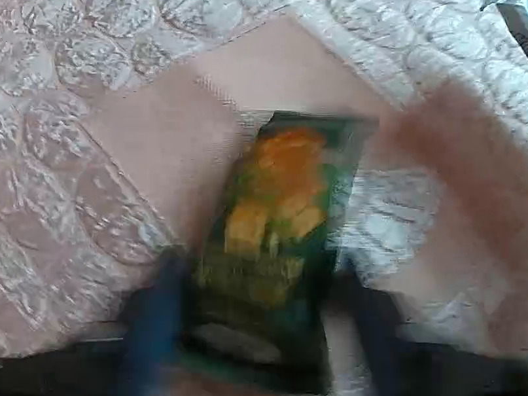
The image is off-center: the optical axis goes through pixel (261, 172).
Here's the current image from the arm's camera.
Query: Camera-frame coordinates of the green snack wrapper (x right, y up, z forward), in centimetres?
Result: (0.1, -2.7, 9.6)
